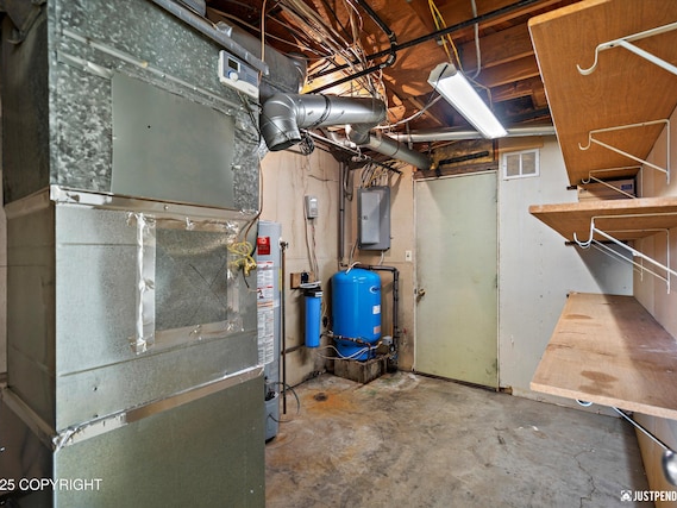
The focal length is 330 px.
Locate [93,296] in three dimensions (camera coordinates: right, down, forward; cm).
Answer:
(-73, 13, 103)

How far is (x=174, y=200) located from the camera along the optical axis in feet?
3.99

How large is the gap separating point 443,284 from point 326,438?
2025 millimetres

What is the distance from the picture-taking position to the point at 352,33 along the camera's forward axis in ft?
6.19

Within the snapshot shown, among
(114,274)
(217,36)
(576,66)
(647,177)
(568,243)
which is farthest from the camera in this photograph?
(568,243)

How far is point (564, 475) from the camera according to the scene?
6.67 ft

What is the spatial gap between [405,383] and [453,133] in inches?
102

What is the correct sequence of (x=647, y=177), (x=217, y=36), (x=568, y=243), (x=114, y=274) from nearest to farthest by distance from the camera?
(x=114, y=274)
(x=217, y=36)
(x=647, y=177)
(x=568, y=243)

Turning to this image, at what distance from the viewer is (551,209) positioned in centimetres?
100

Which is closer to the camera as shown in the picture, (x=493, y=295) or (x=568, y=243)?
(x=568, y=243)

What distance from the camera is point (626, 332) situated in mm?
1489

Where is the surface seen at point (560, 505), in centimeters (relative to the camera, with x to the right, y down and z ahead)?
(125, 140, 180)

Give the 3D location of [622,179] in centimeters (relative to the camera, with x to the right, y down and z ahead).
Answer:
(188, -49, 211)

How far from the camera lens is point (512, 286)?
10.7ft

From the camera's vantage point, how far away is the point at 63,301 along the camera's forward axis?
0.97 metres

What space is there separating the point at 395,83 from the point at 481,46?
60cm

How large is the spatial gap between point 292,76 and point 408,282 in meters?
2.58

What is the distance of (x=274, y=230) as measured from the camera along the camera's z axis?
8.40ft

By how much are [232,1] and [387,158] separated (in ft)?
8.13

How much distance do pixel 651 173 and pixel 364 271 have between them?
2600 mm

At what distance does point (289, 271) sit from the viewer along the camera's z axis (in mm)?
3577

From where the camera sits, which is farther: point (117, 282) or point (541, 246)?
point (541, 246)

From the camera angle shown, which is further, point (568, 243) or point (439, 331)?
point (439, 331)
